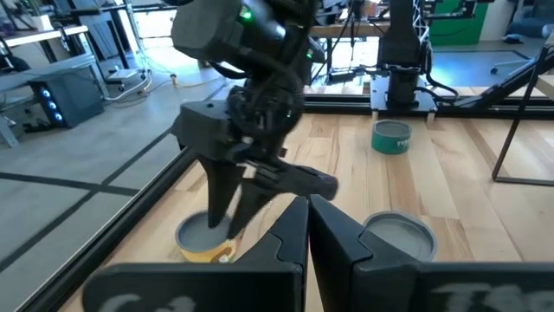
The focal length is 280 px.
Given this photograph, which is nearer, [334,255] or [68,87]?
[334,255]

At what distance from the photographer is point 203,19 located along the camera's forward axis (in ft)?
0.657

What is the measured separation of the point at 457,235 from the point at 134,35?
4.742 meters

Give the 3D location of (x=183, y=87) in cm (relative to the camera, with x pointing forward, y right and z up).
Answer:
(359.3, -123.2, 90.7)

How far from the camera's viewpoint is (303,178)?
0.243 meters

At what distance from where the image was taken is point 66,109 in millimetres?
2735

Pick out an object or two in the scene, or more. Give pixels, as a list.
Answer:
- yellow label (201, 256)

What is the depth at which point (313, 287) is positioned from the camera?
0.285 meters

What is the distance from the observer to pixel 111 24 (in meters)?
3.696

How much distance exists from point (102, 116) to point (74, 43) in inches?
36.32

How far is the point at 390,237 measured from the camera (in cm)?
26.1

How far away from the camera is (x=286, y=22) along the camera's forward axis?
0.235 metres

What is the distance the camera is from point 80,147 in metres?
2.420

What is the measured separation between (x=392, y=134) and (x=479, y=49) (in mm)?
4175

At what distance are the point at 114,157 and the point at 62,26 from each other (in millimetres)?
1842

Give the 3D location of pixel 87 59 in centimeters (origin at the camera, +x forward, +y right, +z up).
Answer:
(304.3, -210.7, 108.8)

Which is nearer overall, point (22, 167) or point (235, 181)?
point (235, 181)

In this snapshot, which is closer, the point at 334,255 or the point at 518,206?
the point at 334,255
